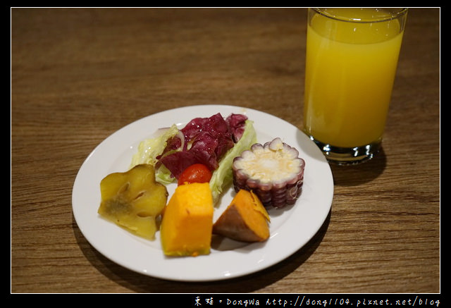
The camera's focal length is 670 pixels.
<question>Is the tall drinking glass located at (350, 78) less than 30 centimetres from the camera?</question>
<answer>Nope</answer>
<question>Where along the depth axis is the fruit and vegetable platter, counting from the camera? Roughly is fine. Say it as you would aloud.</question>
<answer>Forty-four centimetres</answer>
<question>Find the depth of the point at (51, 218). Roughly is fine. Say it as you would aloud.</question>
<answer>Forty-nine centimetres</answer>
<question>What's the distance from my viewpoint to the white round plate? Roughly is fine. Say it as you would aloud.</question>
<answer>Forty-five centimetres</answer>
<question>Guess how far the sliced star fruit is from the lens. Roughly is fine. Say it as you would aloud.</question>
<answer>Forty-six centimetres</answer>
